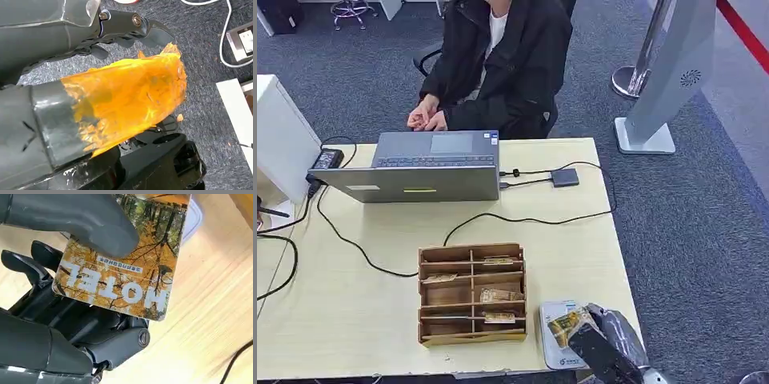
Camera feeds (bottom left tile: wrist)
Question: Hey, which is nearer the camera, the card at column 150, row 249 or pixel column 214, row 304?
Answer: The card at column 150, row 249

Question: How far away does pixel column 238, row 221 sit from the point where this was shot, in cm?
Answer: 24.8 cm

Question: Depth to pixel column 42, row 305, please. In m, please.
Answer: 0.137 m

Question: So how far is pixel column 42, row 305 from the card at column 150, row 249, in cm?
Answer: 6.8 cm

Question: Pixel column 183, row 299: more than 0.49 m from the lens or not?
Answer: No

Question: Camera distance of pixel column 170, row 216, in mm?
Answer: 125 mm

